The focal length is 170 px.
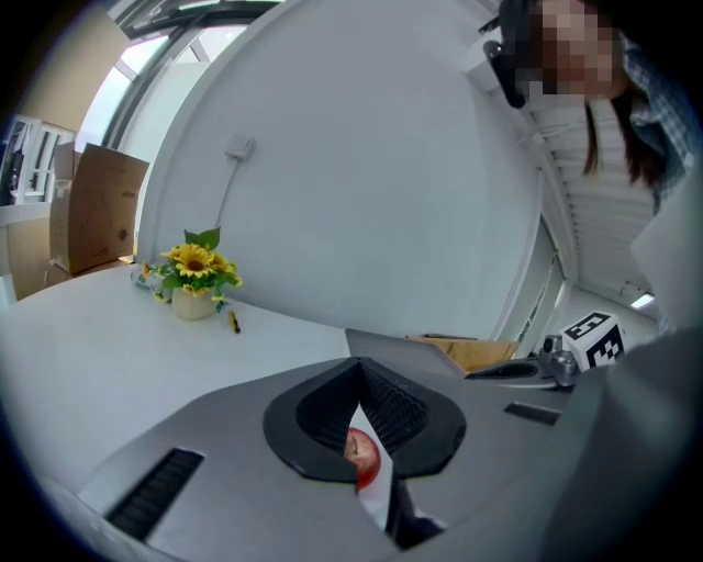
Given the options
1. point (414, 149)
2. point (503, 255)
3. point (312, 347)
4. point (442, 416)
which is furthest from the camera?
point (503, 255)

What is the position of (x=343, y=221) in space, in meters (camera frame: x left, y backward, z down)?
(0.041, -0.592, -0.216)

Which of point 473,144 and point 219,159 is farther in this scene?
point 473,144

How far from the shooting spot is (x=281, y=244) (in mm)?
556

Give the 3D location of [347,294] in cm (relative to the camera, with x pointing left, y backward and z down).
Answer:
(2.7, -67.6, 6.3)

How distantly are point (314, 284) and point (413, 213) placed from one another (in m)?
0.51

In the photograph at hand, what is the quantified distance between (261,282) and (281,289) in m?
0.08

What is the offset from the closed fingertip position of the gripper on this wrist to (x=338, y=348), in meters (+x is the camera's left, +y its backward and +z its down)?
(0.051, -0.329, 0.139)

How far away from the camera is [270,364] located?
292mm

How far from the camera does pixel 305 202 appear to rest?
0.54m

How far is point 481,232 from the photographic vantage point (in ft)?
2.63

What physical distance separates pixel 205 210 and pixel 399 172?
0.74 m

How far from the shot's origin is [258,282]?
0.57m

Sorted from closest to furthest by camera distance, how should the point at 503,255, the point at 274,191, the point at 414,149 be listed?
1. the point at 274,191
2. the point at 414,149
3. the point at 503,255

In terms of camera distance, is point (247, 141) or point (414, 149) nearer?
point (247, 141)

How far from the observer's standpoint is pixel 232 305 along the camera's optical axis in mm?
421

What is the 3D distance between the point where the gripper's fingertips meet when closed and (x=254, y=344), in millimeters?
331

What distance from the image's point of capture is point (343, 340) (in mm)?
439

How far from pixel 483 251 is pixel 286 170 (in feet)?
3.61

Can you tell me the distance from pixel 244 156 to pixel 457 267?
3.499 ft

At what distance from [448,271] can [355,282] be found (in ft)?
1.67

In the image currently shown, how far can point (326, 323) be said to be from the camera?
68.4 centimetres

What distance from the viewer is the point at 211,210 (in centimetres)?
45.1

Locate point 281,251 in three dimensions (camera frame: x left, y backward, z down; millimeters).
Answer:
(261, -564, -99)

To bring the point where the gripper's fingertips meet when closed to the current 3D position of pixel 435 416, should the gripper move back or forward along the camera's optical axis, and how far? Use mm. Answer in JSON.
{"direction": "back", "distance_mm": 63}

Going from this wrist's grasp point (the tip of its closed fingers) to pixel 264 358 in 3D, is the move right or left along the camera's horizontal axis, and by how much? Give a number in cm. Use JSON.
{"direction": "left", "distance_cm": 19.5}

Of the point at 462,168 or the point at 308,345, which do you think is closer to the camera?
the point at 308,345
